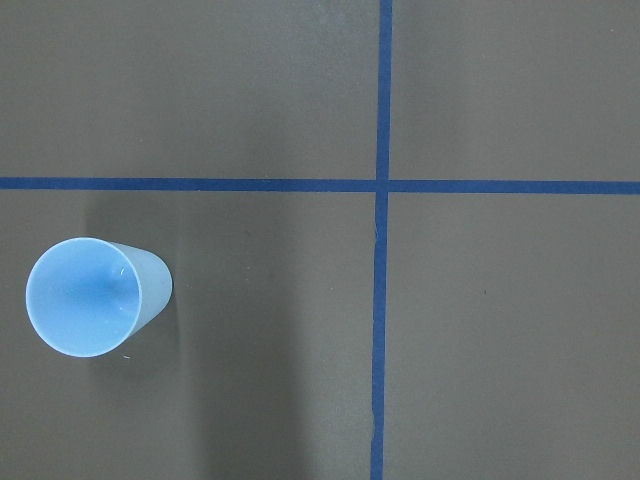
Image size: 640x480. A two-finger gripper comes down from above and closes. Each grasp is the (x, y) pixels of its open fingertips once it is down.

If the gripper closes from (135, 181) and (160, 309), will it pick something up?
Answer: No

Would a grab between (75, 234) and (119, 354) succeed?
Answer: Yes

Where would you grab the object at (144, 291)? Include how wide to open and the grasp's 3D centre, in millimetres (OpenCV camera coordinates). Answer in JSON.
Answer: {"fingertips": [[84, 229], [119, 354]], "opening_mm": 90, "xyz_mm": [-151, 38, 320]}

